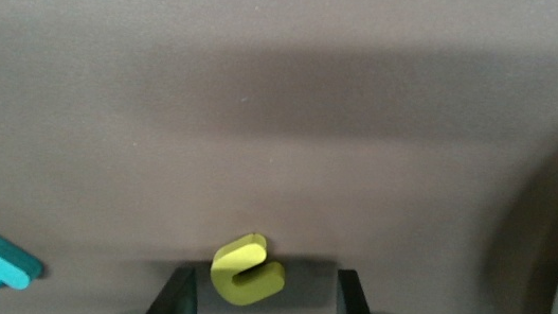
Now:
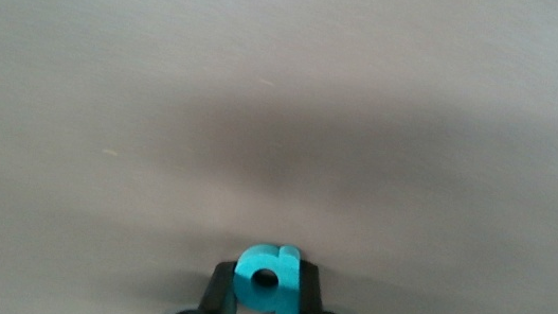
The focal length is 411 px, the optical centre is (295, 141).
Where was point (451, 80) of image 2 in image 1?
[97, 31]
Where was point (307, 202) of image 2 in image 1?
[8, 187]
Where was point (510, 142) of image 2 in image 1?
[189, 84]
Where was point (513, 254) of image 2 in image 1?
[242, 201]
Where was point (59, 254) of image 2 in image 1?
out of view
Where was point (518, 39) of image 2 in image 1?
out of view
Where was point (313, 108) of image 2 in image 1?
out of view
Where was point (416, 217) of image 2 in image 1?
[124, 182]
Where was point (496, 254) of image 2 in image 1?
[224, 204]
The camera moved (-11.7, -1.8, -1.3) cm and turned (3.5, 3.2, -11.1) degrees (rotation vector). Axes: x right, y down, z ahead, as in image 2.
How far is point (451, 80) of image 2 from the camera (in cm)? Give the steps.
Same point in image 1: (97, 31)
Lens distortion: small
Without the rotation = (97, 31) rotated by (-3.5, -3.2, 11.1) degrees = (95, 16)
Parallax in x = 95 - 451 = -356 px
Pixels from centre = 95 - 295 = -200 px
Depth = (focal length × move right - pixels from centre × move ahead) / parallax = (411 × (-11.7) - (-200) × (-1.3)) / (-356) = (-4808.7 - 260) / (-356) = -5068.7 / (-356) = 14.2 cm
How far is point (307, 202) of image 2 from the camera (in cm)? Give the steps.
Same point in image 1: (8, 187)
Lens distortion: small
Without the rotation = (8, 187) rotated by (-3.5, -3.2, 11.1) degrees = (-35, 154)
Parallax in x = -35 - 307 = -342 px
Pixels from centre = -35 - 295 = -330 px
Depth = (focal length × move right - pixels from centre × move ahead) / parallax = (411 × (-11.7) - (-330) × (-1.3)) / (-342) = (-4808.7 - 429) / (-342) = -5237.7 / (-342) = 15.3 cm
